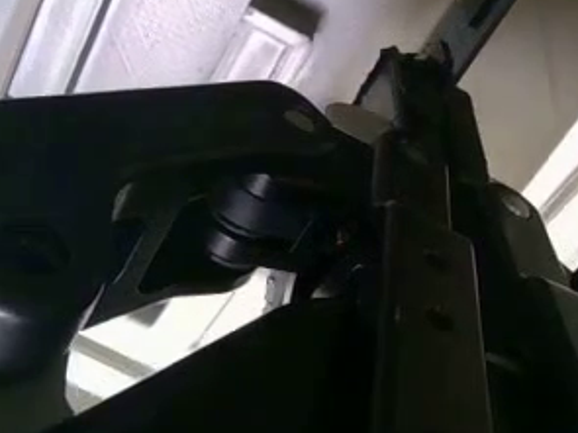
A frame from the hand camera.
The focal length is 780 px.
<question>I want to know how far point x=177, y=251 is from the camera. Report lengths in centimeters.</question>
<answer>The camera sees point x=177, y=251 at a depth of 10.7 cm.</answer>
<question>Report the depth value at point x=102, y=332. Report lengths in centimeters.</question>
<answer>The camera's distance to point x=102, y=332 comes out to 26.2 cm.</answer>
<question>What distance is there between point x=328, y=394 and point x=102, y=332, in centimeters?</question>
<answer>The distance of point x=328, y=394 from point x=102, y=332 is about 19.4 cm.</answer>
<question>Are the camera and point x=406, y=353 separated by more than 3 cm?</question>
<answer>Yes.</answer>
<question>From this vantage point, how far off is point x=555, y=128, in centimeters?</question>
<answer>Relative to the camera, point x=555, y=128 sits at a depth of 19.8 cm.</answer>
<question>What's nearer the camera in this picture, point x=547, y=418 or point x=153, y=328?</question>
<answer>Between point x=547, y=418 and point x=153, y=328, the lens is nearest to point x=547, y=418.</answer>
